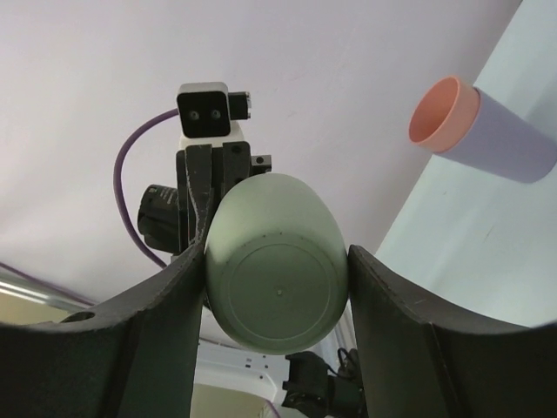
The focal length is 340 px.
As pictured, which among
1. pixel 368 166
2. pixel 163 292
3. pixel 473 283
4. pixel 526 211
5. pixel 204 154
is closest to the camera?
pixel 163 292

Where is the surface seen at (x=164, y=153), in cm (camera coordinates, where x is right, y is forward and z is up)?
(-24.9, 72.0, 12.2)

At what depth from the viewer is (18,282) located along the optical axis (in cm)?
84.1

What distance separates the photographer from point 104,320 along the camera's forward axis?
6.8 cm

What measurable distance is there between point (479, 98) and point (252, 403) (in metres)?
1.033

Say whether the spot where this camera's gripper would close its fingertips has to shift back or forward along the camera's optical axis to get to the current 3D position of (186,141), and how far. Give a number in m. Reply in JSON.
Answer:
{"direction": "forward", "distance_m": 0.148}

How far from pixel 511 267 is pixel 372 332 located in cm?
39.5

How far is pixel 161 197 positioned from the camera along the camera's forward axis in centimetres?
34.0

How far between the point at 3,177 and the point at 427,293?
3.016 feet

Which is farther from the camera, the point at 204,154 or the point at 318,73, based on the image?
the point at 318,73

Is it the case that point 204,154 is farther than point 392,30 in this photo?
No

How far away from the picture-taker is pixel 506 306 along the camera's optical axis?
0.389m

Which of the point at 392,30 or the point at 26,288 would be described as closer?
the point at 392,30

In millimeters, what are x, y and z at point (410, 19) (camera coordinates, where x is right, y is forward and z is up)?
(240, 632, 359)

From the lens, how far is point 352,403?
0.551 metres

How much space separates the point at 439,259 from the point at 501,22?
1.555ft

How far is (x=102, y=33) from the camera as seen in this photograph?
62.6 cm

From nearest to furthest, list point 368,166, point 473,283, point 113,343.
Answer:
1. point 113,343
2. point 473,283
3. point 368,166

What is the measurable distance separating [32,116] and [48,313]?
19.76 inches

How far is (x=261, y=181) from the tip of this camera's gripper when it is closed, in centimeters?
3.5

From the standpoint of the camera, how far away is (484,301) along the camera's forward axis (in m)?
0.421

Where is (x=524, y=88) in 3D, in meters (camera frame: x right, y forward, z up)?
(0.351, 0.488, 0.178)

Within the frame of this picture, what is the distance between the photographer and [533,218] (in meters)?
0.398

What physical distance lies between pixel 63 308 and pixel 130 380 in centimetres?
98.2

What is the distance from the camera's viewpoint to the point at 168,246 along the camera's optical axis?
354mm

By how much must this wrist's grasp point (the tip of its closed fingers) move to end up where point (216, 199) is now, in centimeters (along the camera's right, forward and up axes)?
(-4.5, 8.7, 2.5)

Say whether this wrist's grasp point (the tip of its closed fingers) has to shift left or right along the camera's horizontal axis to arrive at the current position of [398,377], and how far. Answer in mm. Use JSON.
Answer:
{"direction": "right", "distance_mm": 28}
